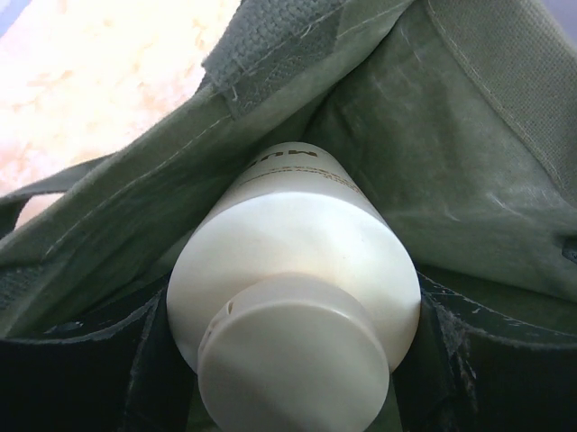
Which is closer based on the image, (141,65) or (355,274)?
(355,274)

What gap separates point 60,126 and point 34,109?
3.4cm

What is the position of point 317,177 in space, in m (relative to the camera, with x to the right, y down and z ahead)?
(0.008, -0.012, 0.109)

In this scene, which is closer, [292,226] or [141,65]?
[292,226]

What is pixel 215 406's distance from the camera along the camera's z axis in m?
0.078

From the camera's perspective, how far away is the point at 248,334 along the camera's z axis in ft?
0.239

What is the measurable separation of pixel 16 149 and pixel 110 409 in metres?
0.406

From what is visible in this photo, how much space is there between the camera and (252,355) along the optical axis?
0.074 meters

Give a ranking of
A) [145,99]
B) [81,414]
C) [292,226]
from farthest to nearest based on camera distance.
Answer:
[145,99] → [292,226] → [81,414]

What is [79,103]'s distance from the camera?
0.376 metres

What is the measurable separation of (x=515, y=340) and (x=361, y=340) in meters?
0.028

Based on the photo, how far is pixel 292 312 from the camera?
0.239 feet

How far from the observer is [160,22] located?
39.0 cm

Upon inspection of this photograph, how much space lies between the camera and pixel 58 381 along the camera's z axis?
54mm

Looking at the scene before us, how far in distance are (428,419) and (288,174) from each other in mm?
80

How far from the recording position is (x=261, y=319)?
7.3cm

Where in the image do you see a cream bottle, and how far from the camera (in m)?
[288, 261], 0.087 m

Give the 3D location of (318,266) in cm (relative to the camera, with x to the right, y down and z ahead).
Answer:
(0.6, 1.2, 8.8)
